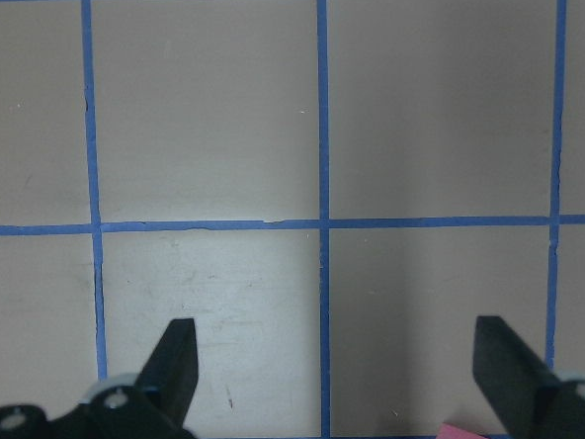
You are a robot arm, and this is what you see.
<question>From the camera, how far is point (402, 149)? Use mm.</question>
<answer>roughly 483 mm</answer>
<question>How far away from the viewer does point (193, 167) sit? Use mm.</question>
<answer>roughly 488 mm</answer>
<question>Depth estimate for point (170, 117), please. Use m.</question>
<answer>roughly 0.487 m</answer>
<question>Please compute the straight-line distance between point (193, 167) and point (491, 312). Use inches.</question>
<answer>roughly 13.9 in</answer>
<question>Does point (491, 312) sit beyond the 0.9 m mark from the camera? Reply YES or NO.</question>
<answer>NO</answer>
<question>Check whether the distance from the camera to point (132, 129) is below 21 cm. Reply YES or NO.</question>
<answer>NO</answer>
